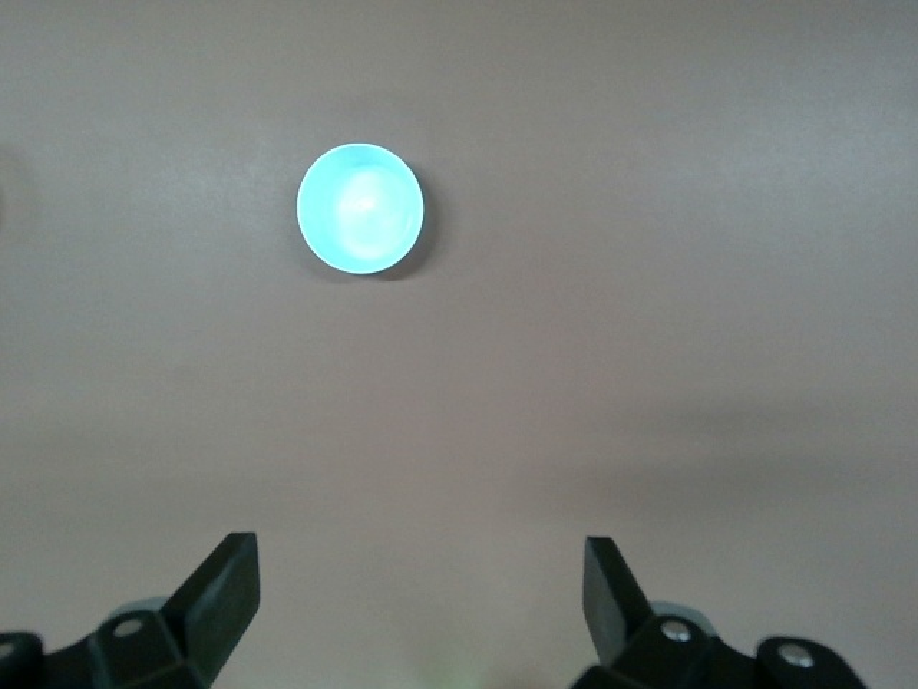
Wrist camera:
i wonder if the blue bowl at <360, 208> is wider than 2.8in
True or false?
true
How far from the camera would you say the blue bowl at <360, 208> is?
approximately 55.4cm
